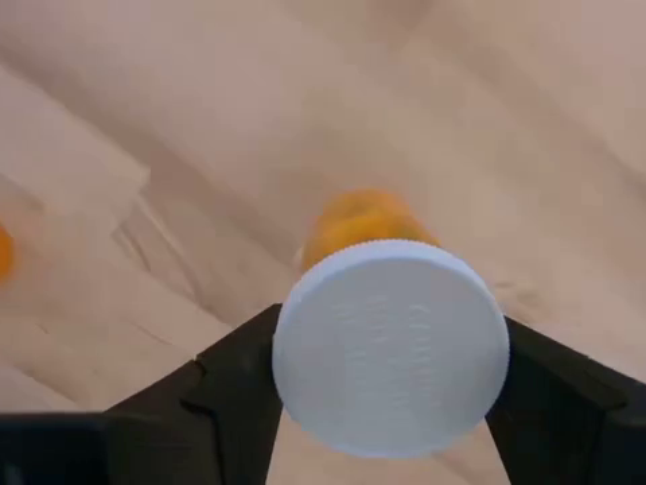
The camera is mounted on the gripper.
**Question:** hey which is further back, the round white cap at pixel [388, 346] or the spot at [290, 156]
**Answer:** The spot at [290, 156]

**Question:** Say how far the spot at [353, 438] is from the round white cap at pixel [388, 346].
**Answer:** Around 2 cm

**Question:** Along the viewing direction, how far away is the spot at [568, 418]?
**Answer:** Around 6 cm

